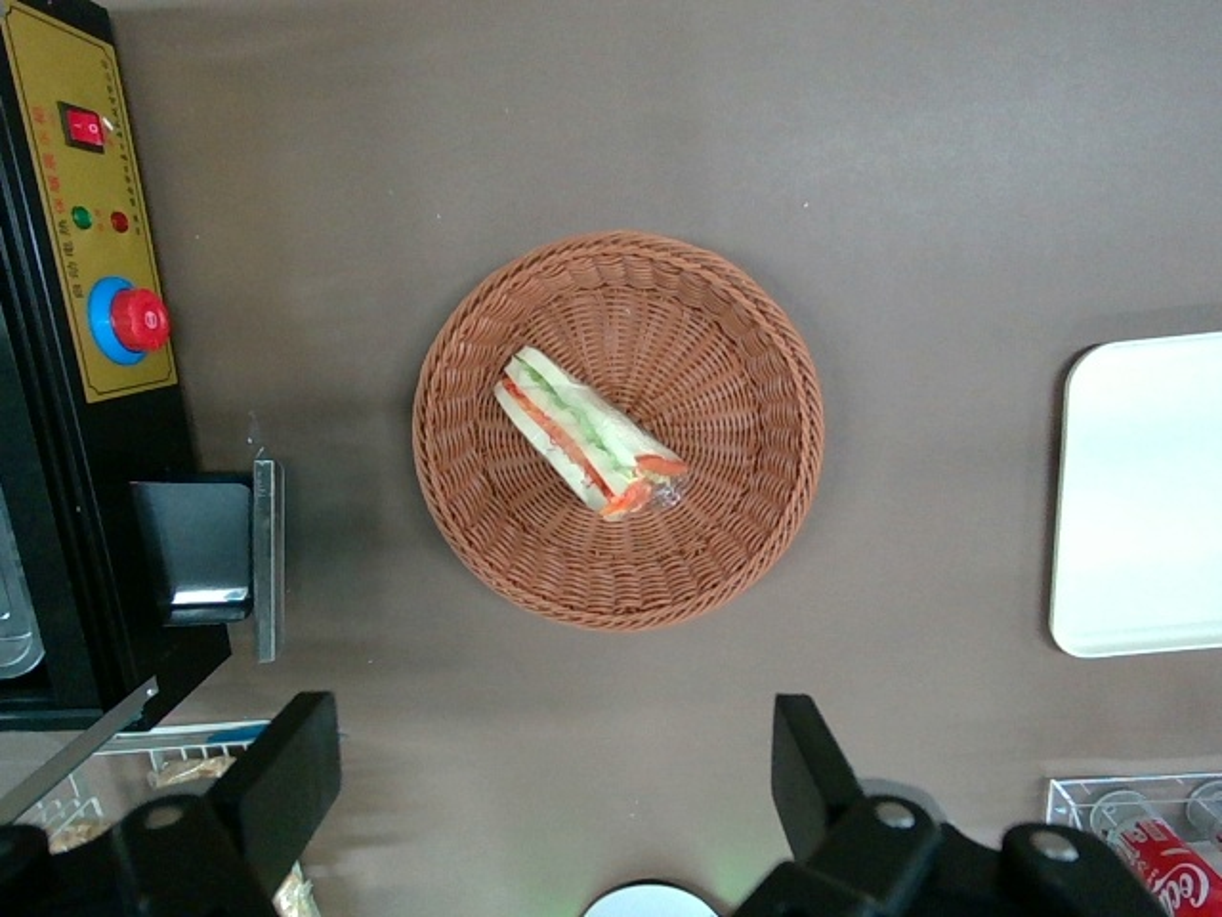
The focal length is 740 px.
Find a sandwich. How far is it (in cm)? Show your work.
Position in the image: (587, 438)
Edges: (558, 475), (612, 405)
Size in the image = sqrt((612 - 558)^2 + (475 - 405)^2) = 88 px
Real size ≈ 5.9 cm
Depth = focal length * real size / size in the image = 740 * 5.9 / 88 = 49.6 cm
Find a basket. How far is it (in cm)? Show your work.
Position in the image: (743, 344)
Edges: (417, 472), (820, 392)
Size in the image = sqrt((820 - 417)^2 + (472 - 392)^2) = 411 px
Real size ≈ 29.2 cm
Depth = focal length * real size / size in the image = 740 * 29.2 / 411 = 52.6 cm
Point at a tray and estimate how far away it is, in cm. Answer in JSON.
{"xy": [1146, 499], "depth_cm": 58.4}
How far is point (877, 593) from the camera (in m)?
0.617
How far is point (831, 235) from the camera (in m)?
0.537
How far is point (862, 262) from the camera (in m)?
0.542
